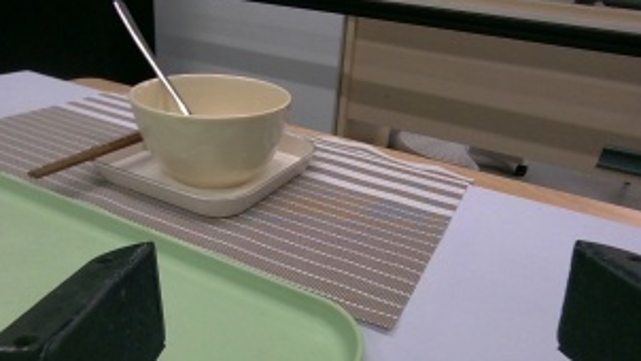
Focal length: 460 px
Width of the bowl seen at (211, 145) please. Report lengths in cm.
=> ~10.0 cm
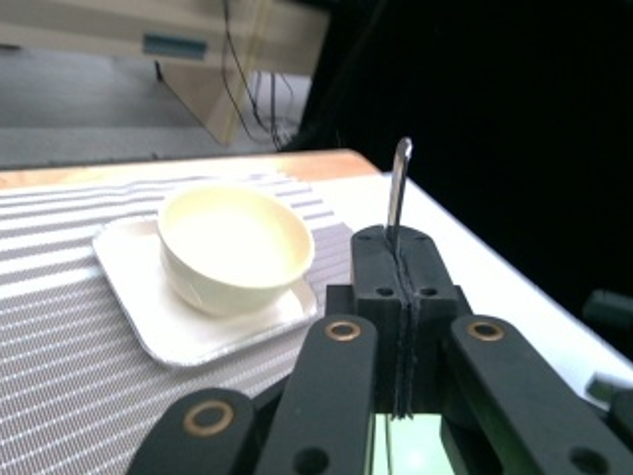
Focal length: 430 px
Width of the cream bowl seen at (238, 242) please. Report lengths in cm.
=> ~11.6 cm
